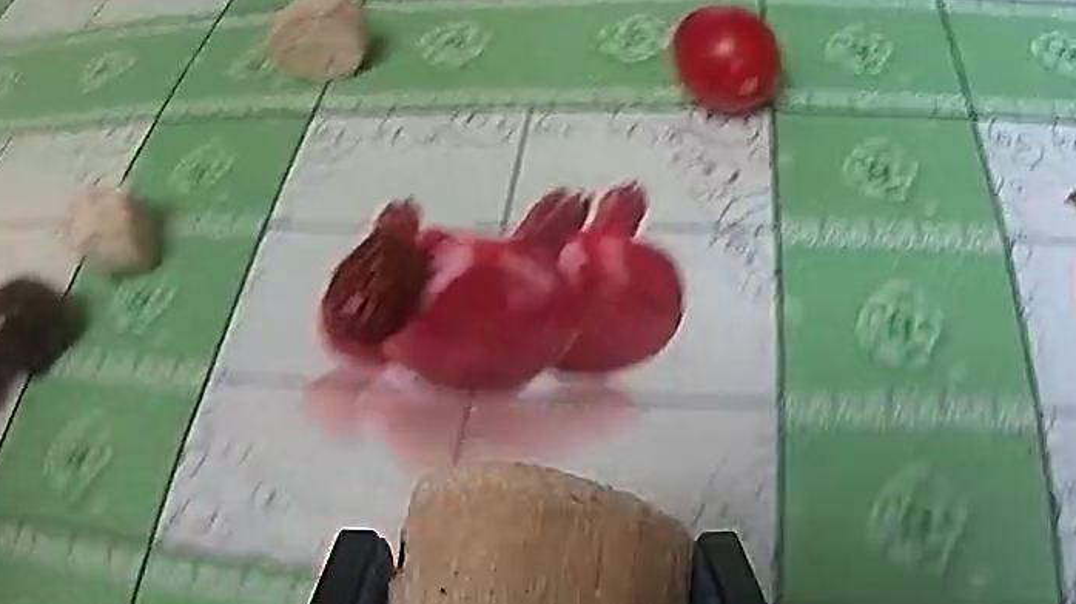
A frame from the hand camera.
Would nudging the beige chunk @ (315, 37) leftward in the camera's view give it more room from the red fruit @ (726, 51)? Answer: yes
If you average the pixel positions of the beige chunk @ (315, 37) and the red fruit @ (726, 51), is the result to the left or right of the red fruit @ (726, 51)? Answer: left
